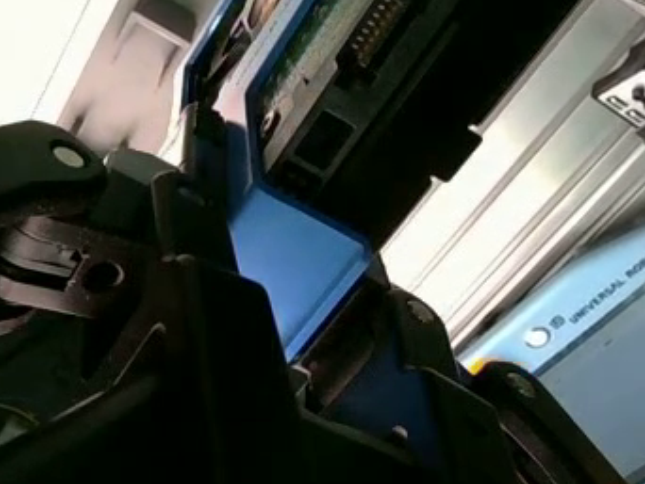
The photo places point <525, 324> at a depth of 558 mm.
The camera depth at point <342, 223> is 135 mm.
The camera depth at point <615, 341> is 577 mm.
